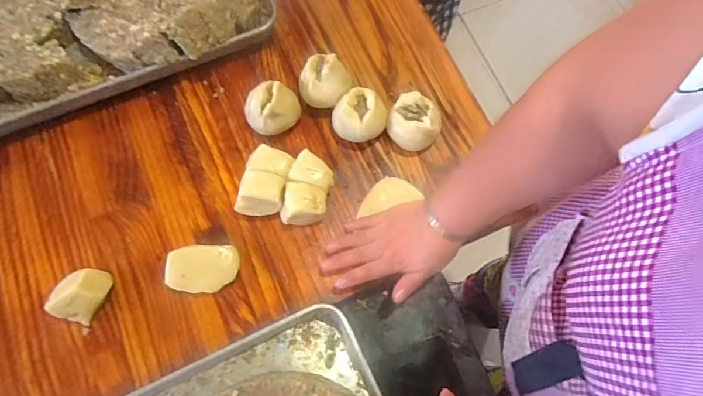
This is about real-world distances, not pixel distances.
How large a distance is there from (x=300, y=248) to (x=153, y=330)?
0.213m

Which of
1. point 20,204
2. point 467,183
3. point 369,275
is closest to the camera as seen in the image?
point 467,183

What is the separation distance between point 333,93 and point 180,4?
258mm

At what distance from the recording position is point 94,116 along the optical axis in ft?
2.008

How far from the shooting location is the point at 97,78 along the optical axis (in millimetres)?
623

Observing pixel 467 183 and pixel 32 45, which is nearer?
pixel 467 183

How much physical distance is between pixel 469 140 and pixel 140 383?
54.2 cm

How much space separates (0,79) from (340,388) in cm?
62.4

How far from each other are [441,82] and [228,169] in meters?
0.346

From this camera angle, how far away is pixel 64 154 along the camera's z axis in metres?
0.597

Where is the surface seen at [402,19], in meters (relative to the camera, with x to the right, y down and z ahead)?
(0.082, -0.288, 0.667)

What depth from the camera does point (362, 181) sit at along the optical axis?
592 millimetres

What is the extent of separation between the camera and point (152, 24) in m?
0.565

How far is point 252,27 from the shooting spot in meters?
0.620

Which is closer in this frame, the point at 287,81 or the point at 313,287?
the point at 313,287

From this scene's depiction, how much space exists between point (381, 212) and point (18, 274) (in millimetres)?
488

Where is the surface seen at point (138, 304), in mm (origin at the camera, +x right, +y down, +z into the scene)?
(-276, 139, 536)

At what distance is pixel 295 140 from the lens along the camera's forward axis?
60.7cm

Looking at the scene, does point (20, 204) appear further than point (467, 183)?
Yes

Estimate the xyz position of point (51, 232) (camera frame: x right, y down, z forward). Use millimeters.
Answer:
(-409, 48, 563)

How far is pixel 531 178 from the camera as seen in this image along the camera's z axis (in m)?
0.393

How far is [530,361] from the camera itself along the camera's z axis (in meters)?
0.397

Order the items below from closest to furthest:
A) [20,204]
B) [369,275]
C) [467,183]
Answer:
[467,183] → [369,275] → [20,204]
